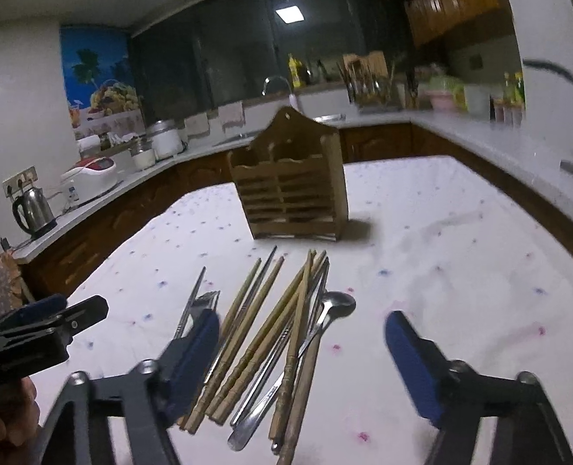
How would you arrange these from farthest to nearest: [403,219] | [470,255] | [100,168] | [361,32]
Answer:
1. [361,32]
2. [100,168]
3. [403,219]
4. [470,255]

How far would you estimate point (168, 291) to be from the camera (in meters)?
0.337

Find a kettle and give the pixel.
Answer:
[32,205]

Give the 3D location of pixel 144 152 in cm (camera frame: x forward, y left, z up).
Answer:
(159.6, 97.3, 55.1)

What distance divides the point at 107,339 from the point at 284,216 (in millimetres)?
297

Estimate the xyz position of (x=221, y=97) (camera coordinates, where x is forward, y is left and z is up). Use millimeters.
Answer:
(2013, 555, 1144)

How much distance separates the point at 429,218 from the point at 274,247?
0.748 ft

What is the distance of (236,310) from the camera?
0.902ft

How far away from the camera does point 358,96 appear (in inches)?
59.17

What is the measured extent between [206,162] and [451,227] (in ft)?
4.869

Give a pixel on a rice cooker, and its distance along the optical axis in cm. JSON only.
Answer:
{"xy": [89, 174], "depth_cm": 103.9}

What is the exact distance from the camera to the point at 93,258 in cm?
97.1

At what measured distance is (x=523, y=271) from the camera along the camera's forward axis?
0.200 meters

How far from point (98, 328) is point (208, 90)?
2.233m

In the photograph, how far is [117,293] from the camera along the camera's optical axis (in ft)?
1.171

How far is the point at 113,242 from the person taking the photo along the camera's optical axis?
1.100 m

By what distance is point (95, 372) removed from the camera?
0.701 feet

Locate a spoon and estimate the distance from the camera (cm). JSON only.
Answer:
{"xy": [336, 301], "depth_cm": 25.0}

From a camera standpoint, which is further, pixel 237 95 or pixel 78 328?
pixel 237 95

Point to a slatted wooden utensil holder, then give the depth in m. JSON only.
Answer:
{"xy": [291, 191], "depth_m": 0.354}

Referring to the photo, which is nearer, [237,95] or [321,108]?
[321,108]
